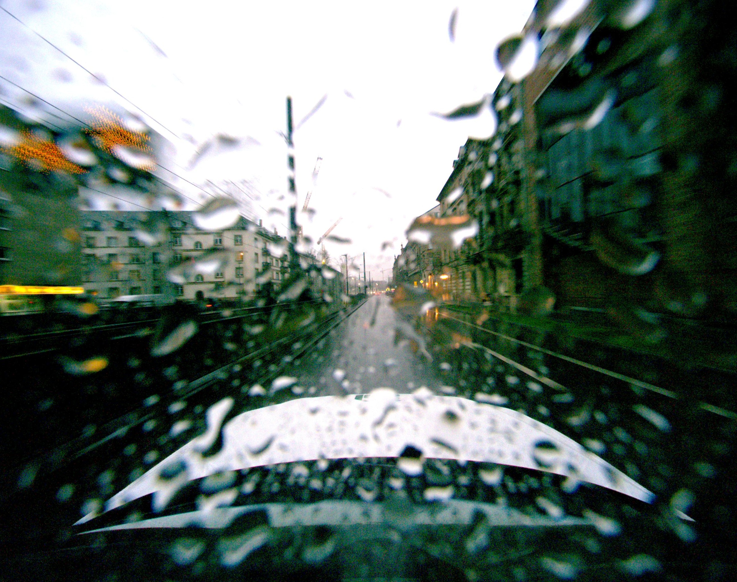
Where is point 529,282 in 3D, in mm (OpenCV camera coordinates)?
(10423, -422, 18462)

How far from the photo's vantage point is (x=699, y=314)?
8.85m

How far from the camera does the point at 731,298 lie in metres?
8.76

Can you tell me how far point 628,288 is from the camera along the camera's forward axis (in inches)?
489

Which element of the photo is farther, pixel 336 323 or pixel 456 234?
pixel 456 234

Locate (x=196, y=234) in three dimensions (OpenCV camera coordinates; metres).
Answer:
(-34.27, -10.37, 53.21)

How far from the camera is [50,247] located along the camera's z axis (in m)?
28.2

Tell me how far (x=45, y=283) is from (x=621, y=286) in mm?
47005

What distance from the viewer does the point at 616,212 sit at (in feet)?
35.6

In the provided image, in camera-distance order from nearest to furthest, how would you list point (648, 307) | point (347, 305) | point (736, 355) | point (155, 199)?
point (155, 199) → point (736, 355) → point (648, 307) → point (347, 305)

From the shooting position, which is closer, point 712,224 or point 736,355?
point 736,355

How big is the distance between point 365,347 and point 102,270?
66.7 meters

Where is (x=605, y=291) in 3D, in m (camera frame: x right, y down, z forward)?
(11.53, 0.12, 13.74)

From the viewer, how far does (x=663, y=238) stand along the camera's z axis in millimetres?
9912

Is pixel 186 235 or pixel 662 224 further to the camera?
pixel 186 235

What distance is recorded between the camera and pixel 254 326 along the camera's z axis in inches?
215

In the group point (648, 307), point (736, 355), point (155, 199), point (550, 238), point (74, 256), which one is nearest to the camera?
point (155, 199)

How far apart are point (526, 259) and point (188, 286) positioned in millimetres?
57418

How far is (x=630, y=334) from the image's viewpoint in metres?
8.05

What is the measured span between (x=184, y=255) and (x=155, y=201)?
198 ft

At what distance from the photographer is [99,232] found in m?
51.2

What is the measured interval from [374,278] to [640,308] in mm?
49937

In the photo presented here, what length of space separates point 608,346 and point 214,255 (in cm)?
6015
